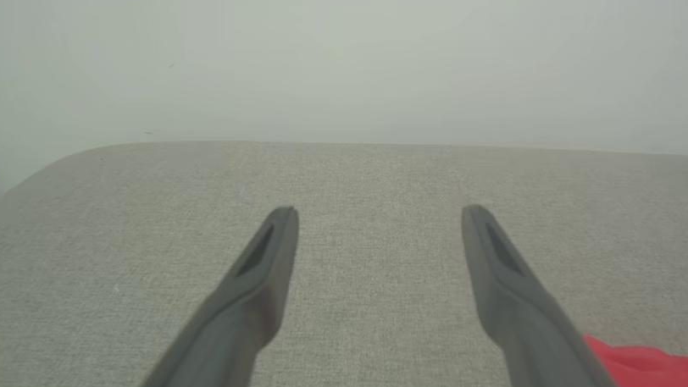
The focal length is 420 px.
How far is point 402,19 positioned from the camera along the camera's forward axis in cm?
57.6

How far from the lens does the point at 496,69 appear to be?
598mm

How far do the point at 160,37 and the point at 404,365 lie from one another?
1.931 feet

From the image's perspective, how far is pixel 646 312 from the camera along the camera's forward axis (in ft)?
0.826

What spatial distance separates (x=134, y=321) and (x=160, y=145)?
0.967 ft

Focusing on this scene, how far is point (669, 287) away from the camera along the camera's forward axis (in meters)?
0.268

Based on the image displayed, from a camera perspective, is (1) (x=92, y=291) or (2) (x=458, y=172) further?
(2) (x=458, y=172)

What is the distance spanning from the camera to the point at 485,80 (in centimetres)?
60.8

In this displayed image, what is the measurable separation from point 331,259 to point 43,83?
62.6 centimetres

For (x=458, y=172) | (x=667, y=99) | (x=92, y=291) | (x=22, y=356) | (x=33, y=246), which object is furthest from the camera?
(x=667, y=99)

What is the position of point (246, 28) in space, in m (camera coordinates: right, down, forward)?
(-0.138, -0.236, 0.606)

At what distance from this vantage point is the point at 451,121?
64.8cm

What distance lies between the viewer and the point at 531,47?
578 mm

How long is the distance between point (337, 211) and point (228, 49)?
1.249ft

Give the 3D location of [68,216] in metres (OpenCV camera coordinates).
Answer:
(-0.236, 0.019, 0.383)

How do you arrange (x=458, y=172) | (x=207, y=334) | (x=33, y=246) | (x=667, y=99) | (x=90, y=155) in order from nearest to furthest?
1. (x=207, y=334)
2. (x=33, y=246)
3. (x=458, y=172)
4. (x=90, y=155)
5. (x=667, y=99)

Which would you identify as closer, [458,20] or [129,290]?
[129,290]

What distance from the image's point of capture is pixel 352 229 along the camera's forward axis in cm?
34.1

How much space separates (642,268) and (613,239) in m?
0.036

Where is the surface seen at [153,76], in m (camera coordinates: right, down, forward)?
(-0.286, -0.178, 0.659)

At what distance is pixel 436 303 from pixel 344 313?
0.197 feet

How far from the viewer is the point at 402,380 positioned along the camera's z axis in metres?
0.227

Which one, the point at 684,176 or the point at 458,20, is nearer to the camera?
the point at 684,176
